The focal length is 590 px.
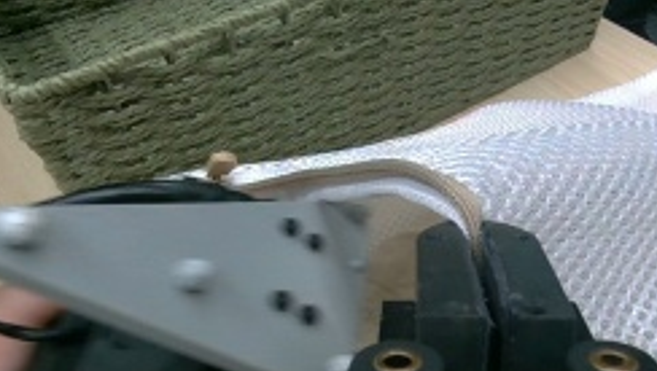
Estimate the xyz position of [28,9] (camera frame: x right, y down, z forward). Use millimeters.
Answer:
(-212, -125, 471)

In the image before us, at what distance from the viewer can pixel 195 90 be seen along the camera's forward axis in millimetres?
269

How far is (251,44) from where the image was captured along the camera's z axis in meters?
0.270

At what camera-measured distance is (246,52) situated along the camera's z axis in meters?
0.271

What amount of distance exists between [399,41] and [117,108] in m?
0.147

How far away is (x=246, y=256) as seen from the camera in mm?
124

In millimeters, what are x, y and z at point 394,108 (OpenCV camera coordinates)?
(40, -45, 352)

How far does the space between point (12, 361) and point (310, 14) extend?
18.9 centimetres

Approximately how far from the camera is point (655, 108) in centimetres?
38.8

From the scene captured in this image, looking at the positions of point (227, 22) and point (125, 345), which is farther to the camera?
point (227, 22)

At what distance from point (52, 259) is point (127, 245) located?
1.3 centimetres

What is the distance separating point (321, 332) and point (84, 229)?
0.050 m

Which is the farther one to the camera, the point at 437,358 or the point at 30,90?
the point at 30,90

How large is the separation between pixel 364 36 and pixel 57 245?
0.748 feet

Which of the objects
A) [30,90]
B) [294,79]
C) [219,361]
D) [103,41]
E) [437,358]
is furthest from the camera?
[103,41]

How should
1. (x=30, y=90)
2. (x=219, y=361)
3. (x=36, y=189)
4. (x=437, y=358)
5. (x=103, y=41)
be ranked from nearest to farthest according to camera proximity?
(x=437, y=358) < (x=219, y=361) < (x=30, y=90) < (x=36, y=189) < (x=103, y=41)

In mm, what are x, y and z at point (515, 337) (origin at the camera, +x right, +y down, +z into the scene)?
(25, 20, 73)

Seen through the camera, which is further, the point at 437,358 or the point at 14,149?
the point at 14,149

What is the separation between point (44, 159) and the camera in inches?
9.96

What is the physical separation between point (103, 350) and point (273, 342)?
43 millimetres

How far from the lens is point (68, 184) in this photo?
0.265 m

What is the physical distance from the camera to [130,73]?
248 millimetres

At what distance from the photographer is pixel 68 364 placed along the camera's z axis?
13.7 centimetres
